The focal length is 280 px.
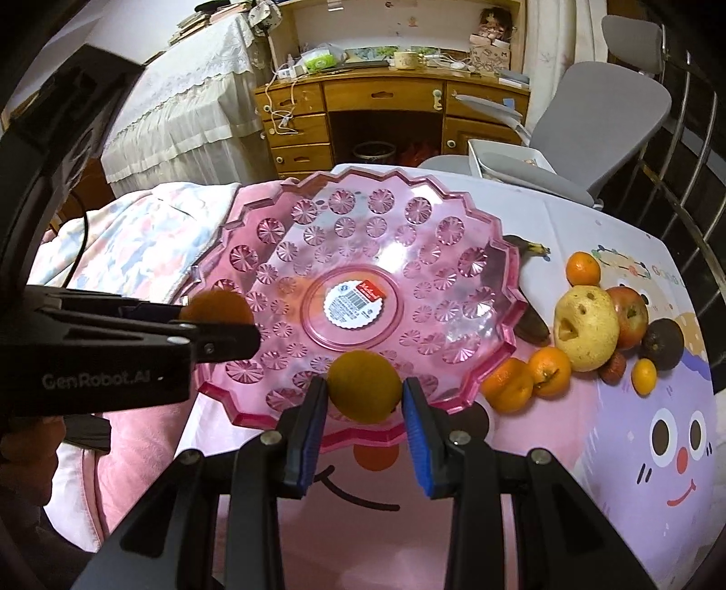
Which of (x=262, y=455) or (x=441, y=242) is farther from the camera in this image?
(x=441, y=242)

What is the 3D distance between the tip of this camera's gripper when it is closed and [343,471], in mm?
100

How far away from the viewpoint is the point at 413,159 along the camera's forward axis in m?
1.27

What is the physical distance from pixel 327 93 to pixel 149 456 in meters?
1.31

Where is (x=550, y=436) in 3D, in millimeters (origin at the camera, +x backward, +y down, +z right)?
(-175, 102, 153)

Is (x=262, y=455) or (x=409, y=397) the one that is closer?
(x=262, y=455)

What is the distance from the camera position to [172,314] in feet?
0.44

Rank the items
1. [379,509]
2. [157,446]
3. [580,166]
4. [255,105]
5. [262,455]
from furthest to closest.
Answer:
[255,105]
[580,166]
[157,446]
[379,509]
[262,455]

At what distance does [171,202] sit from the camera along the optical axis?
667 mm

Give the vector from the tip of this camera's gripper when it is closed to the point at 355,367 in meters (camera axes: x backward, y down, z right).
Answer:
(0.012, -0.013, -0.005)

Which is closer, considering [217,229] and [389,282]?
[389,282]

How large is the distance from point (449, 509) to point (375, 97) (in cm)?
123.6

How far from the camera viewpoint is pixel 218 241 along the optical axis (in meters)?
0.25

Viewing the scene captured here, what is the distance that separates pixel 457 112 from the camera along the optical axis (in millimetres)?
842

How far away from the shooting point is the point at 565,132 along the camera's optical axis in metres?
0.47

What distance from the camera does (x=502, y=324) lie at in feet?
0.54

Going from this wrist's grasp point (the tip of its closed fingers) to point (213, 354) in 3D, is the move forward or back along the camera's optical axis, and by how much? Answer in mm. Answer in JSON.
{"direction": "back", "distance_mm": 19}

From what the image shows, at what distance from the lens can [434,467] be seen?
0.07 m

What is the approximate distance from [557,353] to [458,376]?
0.10 m

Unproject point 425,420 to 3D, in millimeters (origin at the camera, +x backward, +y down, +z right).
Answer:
(-88, 37, 21)

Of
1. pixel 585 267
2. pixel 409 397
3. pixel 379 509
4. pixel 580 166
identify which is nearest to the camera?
pixel 409 397

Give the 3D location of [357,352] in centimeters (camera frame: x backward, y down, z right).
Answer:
(-12.4, 1.8, -0.3)

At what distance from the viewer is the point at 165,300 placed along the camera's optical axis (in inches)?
17.96

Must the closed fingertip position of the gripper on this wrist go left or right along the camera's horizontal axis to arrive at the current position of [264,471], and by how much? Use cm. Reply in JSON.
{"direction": "left", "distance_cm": 2.9}

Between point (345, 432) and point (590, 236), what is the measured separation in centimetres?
41.5

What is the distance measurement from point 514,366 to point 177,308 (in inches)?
8.99

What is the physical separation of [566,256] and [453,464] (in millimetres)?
330
